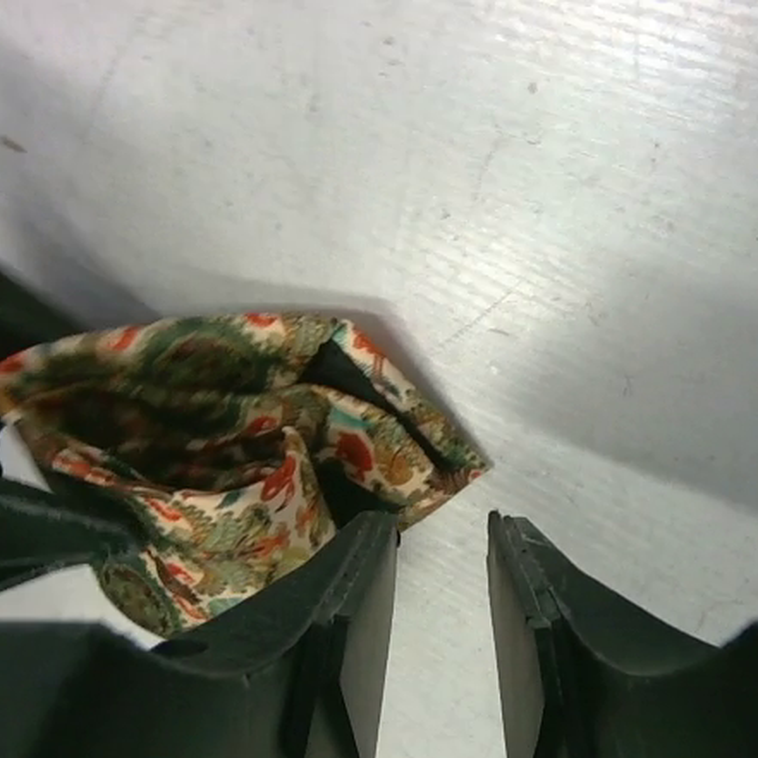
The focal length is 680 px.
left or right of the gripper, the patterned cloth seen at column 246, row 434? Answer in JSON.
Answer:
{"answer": "left"}
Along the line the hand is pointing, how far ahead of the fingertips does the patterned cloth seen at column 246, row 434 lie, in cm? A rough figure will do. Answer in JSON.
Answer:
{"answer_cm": 4}
